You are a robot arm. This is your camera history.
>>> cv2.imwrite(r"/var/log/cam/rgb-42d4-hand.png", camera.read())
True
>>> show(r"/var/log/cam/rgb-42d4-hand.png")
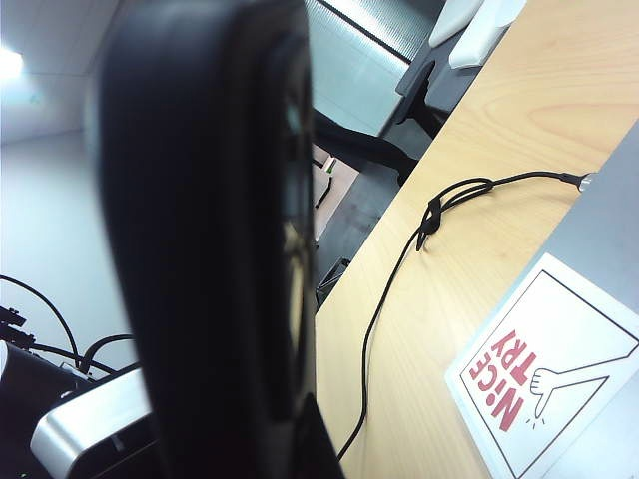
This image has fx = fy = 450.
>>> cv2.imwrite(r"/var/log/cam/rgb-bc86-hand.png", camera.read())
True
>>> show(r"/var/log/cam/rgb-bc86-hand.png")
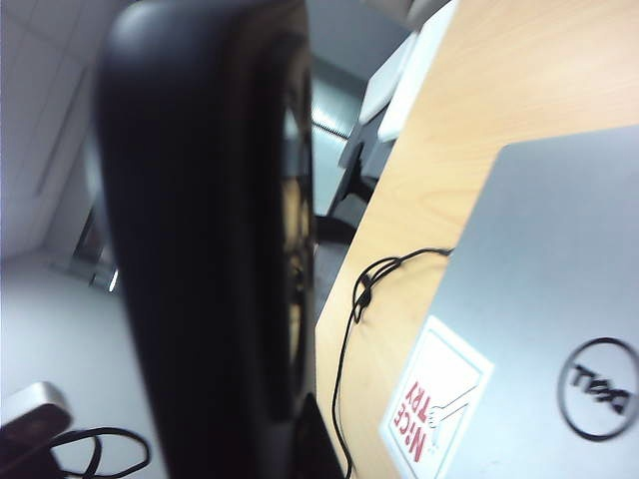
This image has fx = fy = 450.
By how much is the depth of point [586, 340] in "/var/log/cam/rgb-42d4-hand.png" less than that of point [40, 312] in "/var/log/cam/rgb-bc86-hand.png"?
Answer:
354.1 centimetres
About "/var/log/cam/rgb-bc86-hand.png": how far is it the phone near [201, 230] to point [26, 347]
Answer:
roughly 401.7 centimetres
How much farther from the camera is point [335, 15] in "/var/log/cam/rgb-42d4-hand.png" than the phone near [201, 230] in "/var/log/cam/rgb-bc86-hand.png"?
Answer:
447.6 centimetres
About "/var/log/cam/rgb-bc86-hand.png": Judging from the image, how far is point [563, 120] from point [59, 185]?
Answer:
roughly 502.0 centimetres
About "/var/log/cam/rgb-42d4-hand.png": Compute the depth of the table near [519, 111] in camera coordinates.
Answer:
roughly 42.3 centimetres
